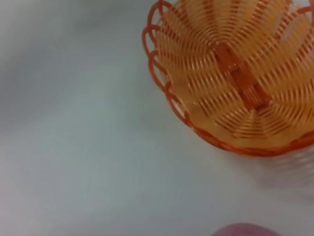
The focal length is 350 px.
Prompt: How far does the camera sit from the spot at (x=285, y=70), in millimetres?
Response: The camera is 282 mm from the spot at (x=285, y=70).

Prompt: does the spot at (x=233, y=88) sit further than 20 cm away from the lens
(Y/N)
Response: Y

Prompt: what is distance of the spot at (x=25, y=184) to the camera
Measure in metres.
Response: It's 0.291 m away.

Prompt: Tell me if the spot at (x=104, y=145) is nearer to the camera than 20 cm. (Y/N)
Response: N

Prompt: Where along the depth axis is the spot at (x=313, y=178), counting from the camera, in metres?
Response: Estimated at 0.233 m.

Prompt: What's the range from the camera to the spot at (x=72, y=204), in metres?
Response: I'd say 0.269 m.

